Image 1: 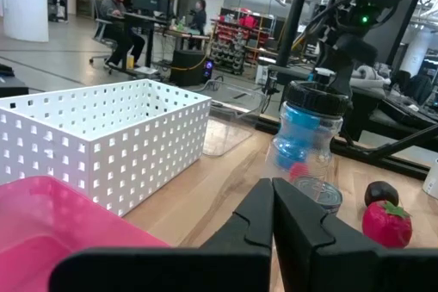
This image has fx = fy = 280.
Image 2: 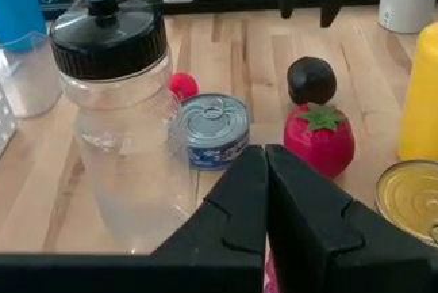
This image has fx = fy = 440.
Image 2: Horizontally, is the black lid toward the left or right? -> left
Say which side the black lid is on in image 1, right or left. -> right
